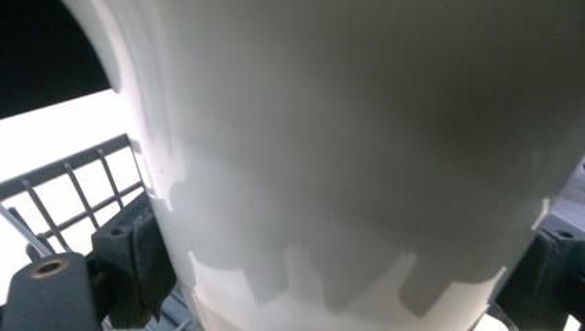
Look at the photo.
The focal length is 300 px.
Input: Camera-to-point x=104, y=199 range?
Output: About 203 mm.
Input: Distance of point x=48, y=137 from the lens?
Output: About 372 mm.
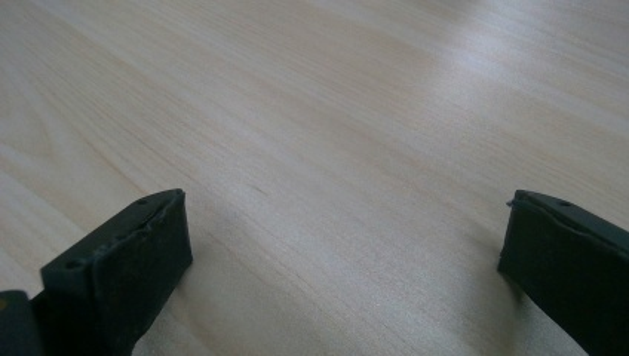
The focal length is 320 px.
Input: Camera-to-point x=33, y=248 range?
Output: About 101 mm.
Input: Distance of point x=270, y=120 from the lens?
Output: About 126 mm.
